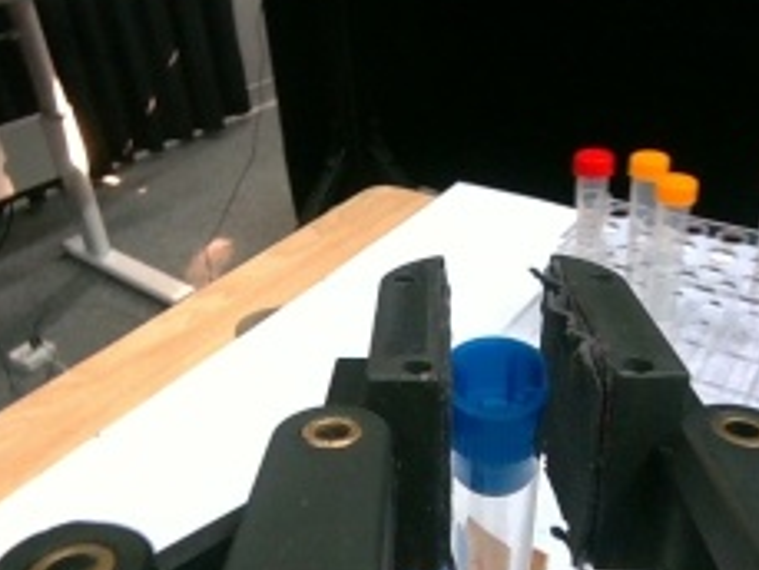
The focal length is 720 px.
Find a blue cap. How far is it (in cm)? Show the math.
Location: (498, 366)
Endpoints: (498, 339), (498, 495)
Size in pixels = 495 - 339 = 156 px
Physical size ≈ 2.1 cm
Depth = focal length · physical size / size in pixels = 720 · 2.1 / 156 = 9.7 cm
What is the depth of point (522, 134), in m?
1.26
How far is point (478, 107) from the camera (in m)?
1.32
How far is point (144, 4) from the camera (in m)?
2.20
